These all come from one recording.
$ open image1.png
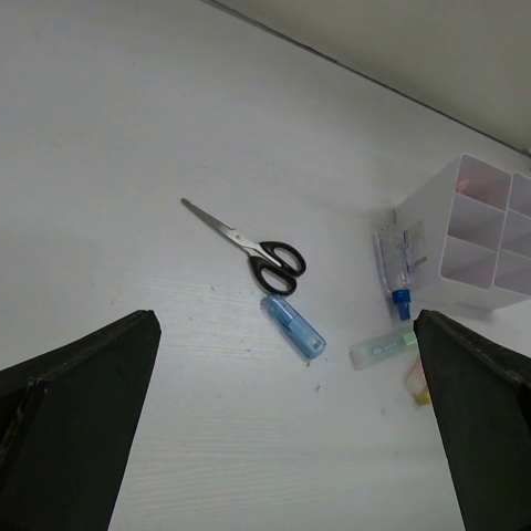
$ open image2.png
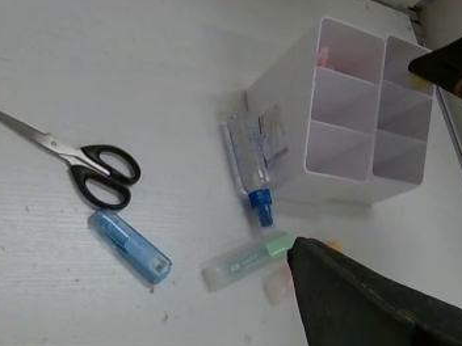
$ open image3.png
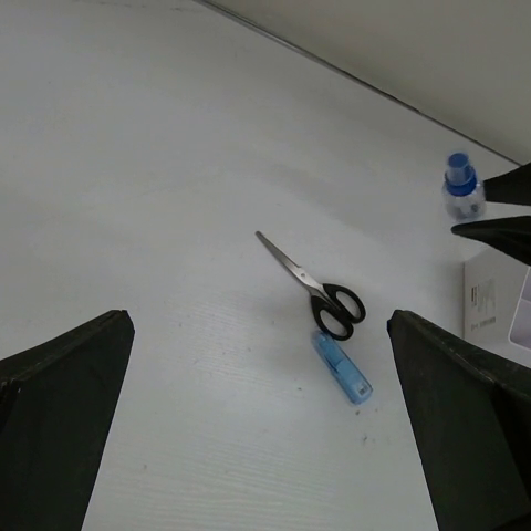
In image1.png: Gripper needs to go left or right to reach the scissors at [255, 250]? left
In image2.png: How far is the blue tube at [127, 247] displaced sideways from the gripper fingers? 1.9 cm left
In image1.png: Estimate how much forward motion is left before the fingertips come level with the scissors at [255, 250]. 24.0 cm
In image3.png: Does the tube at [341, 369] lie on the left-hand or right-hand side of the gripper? right
